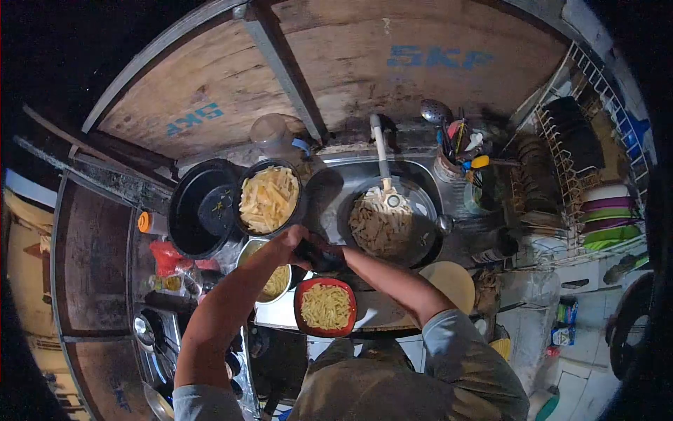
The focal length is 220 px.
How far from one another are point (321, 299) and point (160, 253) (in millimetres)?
781

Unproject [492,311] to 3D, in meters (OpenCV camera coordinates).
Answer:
(0.517, 0.301, 0.513)

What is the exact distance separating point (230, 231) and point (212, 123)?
502 mm

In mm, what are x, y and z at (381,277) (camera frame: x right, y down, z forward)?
(96, 119, 419)

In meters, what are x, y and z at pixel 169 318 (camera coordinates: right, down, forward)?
(-0.738, 0.444, 0.671)

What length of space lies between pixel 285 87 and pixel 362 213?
0.464 meters

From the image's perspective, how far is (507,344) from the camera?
637 mm

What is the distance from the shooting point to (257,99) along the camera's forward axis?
51.9 centimetres

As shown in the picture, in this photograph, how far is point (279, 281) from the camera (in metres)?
0.635

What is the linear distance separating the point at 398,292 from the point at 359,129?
0.567 meters

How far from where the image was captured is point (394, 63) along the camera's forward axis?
0.408 m

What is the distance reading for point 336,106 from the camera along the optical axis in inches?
22.85

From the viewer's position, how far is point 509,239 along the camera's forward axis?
1.740 feet

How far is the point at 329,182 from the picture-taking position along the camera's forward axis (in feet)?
2.507

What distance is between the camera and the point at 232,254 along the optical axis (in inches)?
34.67

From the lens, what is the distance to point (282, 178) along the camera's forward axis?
0.626 metres

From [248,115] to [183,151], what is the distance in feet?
1.376
